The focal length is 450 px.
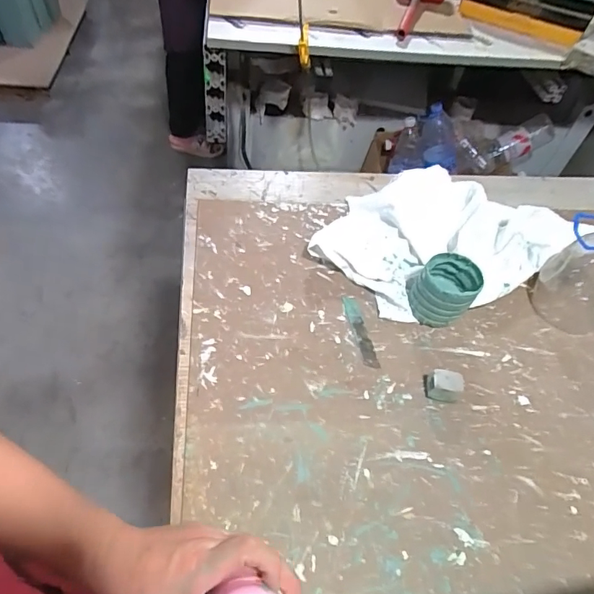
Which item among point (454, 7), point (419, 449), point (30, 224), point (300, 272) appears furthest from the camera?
point (30, 224)

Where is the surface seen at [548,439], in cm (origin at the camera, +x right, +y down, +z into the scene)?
(25.6, 14.7, 46.8)

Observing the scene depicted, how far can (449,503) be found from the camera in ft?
1.346

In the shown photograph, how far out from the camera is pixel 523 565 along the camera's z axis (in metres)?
0.384

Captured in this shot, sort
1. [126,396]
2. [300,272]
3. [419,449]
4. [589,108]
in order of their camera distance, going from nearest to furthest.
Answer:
[419,449] < [300,272] < [126,396] < [589,108]

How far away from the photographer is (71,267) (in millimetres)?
1800

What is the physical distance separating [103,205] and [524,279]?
1.887 meters

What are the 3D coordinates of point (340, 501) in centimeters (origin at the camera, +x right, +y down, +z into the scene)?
(3.9, 18.5, 39.6)

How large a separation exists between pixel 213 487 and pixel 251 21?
43.76 inches

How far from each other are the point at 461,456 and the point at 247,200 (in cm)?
43.8

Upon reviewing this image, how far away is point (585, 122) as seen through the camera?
5.445 feet

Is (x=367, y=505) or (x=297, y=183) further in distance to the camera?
(x=297, y=183)

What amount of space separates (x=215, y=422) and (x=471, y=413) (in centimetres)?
26.5

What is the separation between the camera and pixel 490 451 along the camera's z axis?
450mm

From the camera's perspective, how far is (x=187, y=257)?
0.576m

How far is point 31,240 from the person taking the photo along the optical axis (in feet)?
6.421

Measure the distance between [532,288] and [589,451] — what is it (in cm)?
21.6

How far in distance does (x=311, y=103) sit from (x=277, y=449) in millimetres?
1374

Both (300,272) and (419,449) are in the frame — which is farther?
(300,272)

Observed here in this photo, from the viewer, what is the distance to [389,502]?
0.403 m

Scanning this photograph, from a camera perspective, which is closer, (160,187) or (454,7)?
(454,7)

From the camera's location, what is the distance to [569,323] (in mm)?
574

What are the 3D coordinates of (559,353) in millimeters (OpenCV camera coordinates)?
(306, 68, 546)
